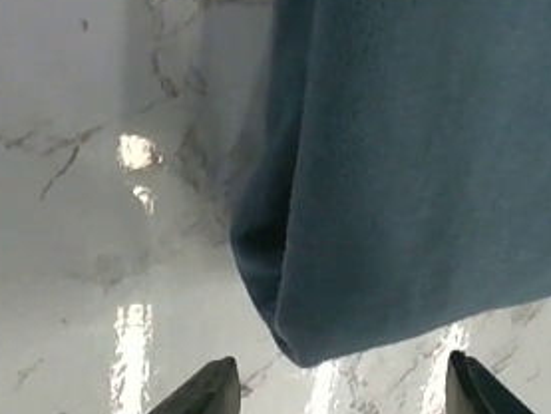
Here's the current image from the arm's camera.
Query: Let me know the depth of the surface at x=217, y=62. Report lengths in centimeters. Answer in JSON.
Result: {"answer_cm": 14.5}
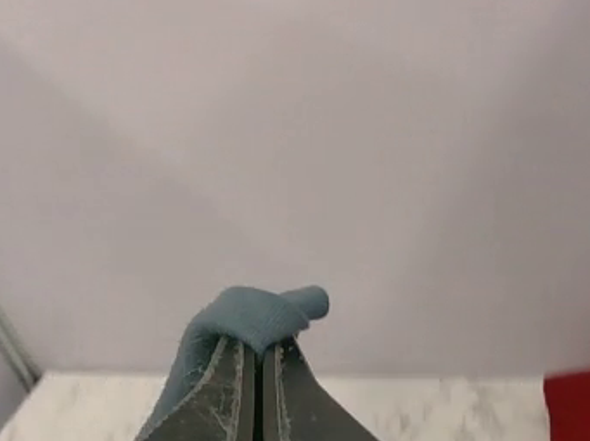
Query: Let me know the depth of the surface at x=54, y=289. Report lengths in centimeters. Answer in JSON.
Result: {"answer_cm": 105.2}
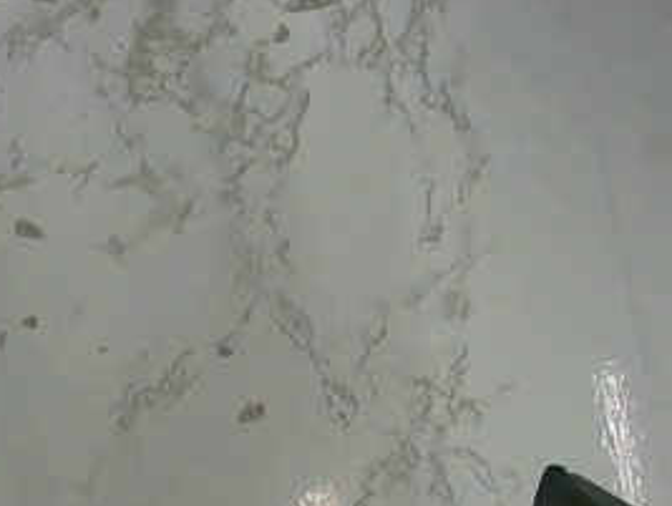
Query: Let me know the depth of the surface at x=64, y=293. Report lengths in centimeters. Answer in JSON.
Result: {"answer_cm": 35.1}
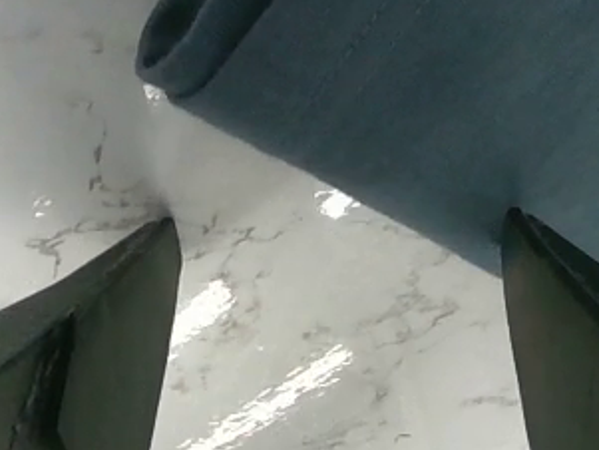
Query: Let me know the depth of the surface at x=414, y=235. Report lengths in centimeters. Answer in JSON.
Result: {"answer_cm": 16.5}
